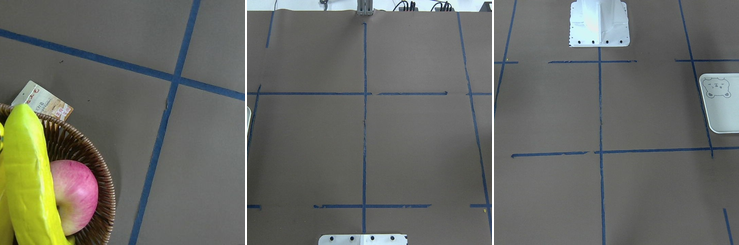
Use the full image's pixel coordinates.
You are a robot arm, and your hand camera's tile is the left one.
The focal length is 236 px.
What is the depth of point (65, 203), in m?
0.243
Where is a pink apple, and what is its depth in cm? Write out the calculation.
Location: (77, 191)
Edges: (71, 160), (82, 228)
Size in the image = √((82 − 71)² + (228 − 160)²) = 69 px
Actual size ≈ 7.5 cm
Distance = focal length × actual size / size in the image = 236 × 7.5 / 69 = 25.7 cm
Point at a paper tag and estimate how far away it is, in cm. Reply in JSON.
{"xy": [40, 102], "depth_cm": 31.6}
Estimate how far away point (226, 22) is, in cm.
32.7
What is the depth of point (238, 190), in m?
0.329
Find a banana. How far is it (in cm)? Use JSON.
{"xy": [28, 173], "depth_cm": 20.0}
